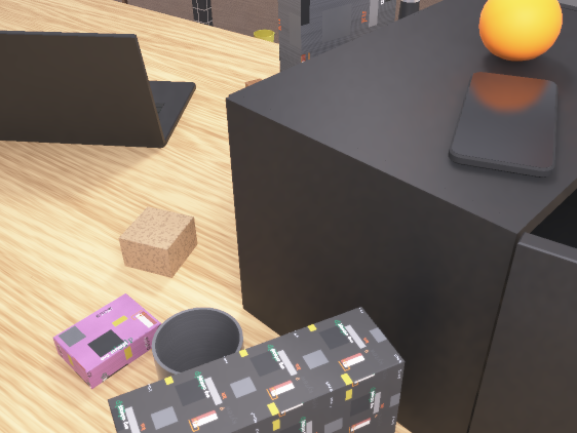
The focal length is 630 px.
Is it the case that the spot at pixel (104, 308) is closer to the camera than the laptop seen at (65, 89)? Return JSON. Answer: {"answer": true}
When you look at this photo, can you tell me which of the two, the spot at pixel (502, 193) or the box seen at (158, 241), is positioned farther away from the camera that took it? Return JSON. Answer: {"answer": "box seen at (158, 241)"}
I want to know how far the spot at pixel (180, 235) is from the camera. (Unit: centimetres) Roughly is fine. Return JSON. Answer: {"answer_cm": 78}
Please report how much more distance separates the camera from the spot at pixel (166, 369) than from the spot at pixel (458, 291). (Unit: centimetres) Roughly is fine. Return JSON. Answer: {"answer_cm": 7}
hey which is further back, the spot at pixel (433, 355) or the spot at pixel (16, 326)
Return JSON. Answer: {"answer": "spot at pixel (16, 326)"}
Q: distance between the laptop seen at (65, 89) and the spot at pixel (502, 193)? (Unit: centimetres) Roughly is fine. Return JSON. Answer: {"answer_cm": 72}
